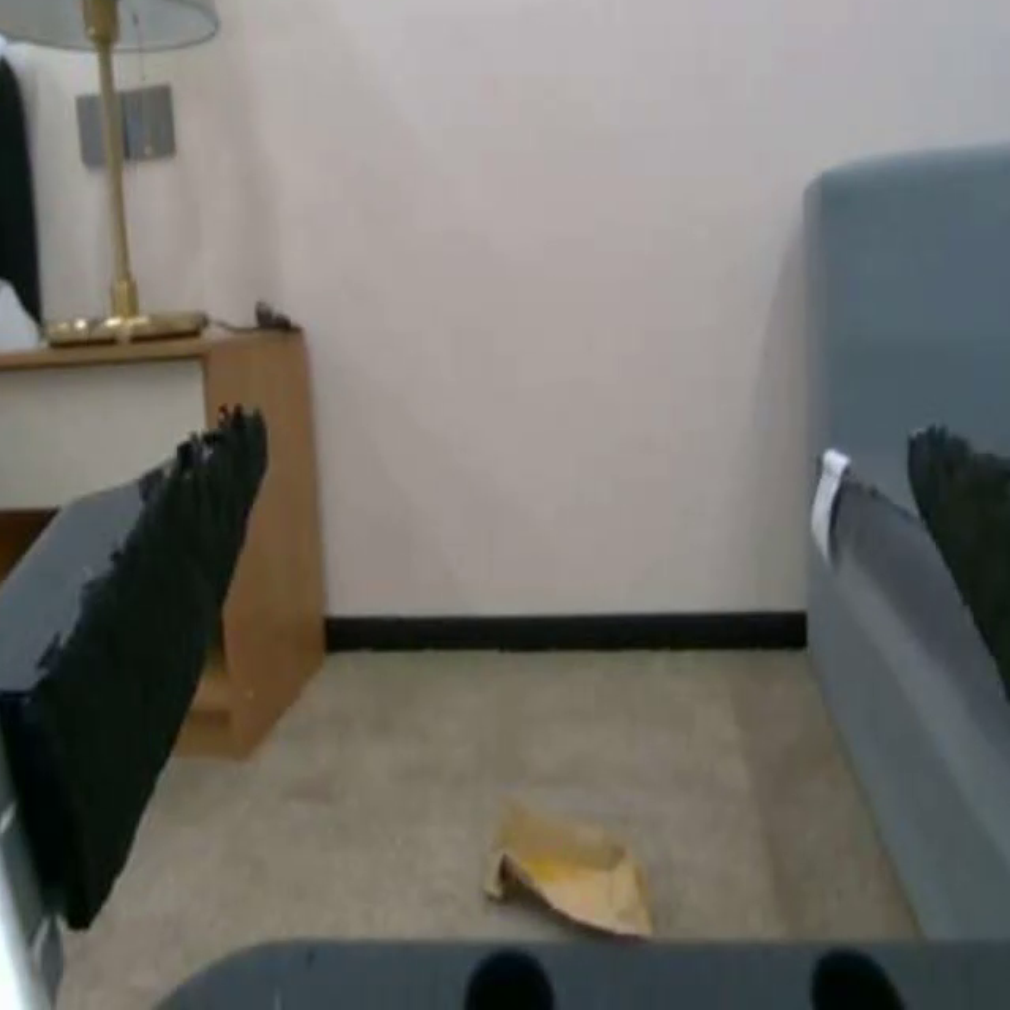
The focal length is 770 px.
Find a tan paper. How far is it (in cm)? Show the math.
Pixel: (579, 870)
Opposite edges: (493, 847), (646, 893)
Size in pixels = √((646 − 493)² + (893 − 847)²) = 160 px
Physical size ≈ 15.8 cm
Distance from the camera = focal length × physical size ÷ size in pixels = 770 × 15.8 ÷ 160 = 76.0 cm
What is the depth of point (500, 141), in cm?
125.2
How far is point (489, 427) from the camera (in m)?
1.305
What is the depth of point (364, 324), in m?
1.317
